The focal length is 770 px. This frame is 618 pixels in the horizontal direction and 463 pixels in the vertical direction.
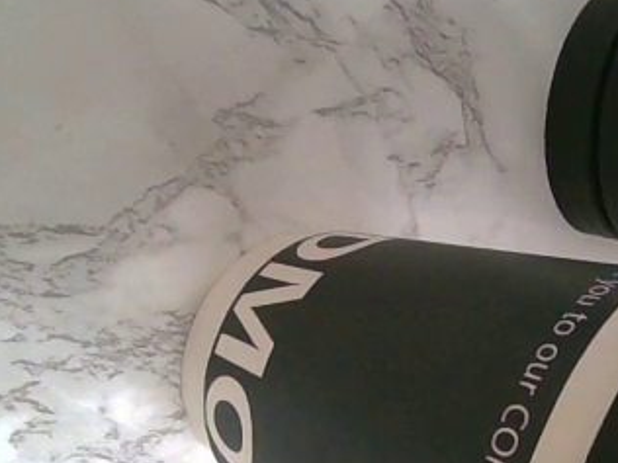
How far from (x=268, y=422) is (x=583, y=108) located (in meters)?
0.15

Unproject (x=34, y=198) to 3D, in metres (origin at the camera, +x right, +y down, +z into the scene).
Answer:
(-0.049, -0.006, 0.144)

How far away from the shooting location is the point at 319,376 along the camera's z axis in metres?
0.13

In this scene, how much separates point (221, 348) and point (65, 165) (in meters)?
0.05

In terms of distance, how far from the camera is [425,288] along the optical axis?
13.2cm

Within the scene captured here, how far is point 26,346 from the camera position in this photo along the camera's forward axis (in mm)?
147

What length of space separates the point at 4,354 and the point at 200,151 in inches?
2.16

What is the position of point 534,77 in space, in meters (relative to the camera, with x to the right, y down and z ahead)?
(0.071, -0.048, 0.238)

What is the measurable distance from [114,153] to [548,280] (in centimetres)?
8.5

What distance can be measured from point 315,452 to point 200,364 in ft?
0.14

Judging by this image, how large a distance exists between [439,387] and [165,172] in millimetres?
76

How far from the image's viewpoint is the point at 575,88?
0.24 m

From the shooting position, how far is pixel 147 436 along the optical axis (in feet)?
0.55

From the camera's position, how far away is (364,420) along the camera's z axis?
0.12 m

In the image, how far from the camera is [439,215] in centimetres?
21.9

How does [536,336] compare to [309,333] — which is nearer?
[536,336]

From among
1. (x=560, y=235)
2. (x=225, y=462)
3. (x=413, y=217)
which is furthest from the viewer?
(x=560, y=235)

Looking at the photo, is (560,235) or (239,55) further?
(560,235)

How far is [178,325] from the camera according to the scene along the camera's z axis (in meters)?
0.17

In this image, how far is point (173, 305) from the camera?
16.7 centimetres

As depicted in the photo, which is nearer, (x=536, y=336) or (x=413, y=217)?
(x=536, y=336)

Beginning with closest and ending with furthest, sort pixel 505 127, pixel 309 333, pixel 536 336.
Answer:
pixel 536 336 → pixel 309 333 → pixel 505 127

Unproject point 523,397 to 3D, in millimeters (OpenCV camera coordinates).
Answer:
(30, 23, 102)
